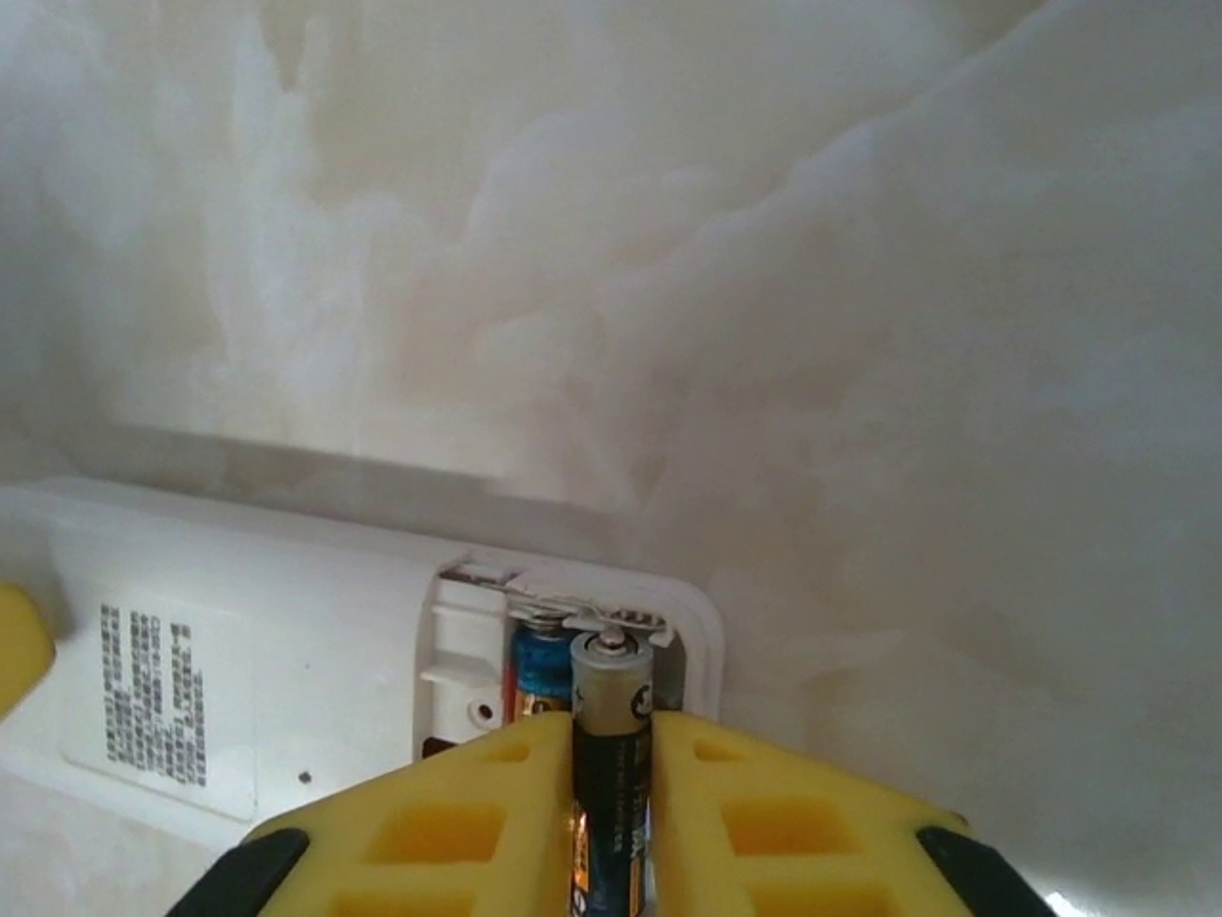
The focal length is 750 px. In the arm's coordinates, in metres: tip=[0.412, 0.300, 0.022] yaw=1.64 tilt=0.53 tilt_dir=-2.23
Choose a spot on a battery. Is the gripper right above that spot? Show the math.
Battery: pixel (613, 663)
Spot straight below the gripper: (616, 750)
Offset right in the picture: about 0.001 m
Offset up in the picture: about 0.012 m
Picture right, in the arm's axes = (cos(yaw), sin(yaw)) = (cos(1.64), sin(1.64)) = (-0.069, 0.998)
Picture up, in the arm's axes = (-sin(yaw), cos(yaw)) = (-0.998, -0.069)
Move = offset right * picture right + offset up * picture up = 0.001 * (-0.069, 0.998) + 0.012 * (-0.998, -0.069) = (-0.012, 0.000) m
New position = tip + move = (0.412, 0.300) + (-0.012, 0.000) = (0.400, 0.300) m
Length of the move = sqrt((-0.012)^2 + 0.000^2) = 0.012 m
Lined up (within 0.02 m)? 0.012 < 0.02, so yes
